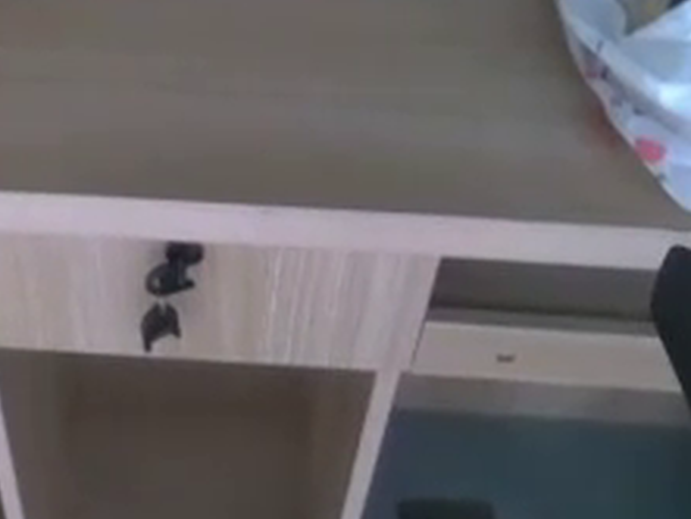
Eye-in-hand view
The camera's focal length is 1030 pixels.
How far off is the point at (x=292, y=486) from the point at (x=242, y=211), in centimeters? I'd say 54.9 centimeters.
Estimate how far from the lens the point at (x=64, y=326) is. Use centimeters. Its depth is about 59.6 centimeters.
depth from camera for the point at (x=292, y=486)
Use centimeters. Around 102.3 centimeters.
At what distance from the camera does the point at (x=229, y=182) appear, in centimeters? It's 54.3 centimeters away.
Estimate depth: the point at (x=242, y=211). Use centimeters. That's 53.3 centimeters.
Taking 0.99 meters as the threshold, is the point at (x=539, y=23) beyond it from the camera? no
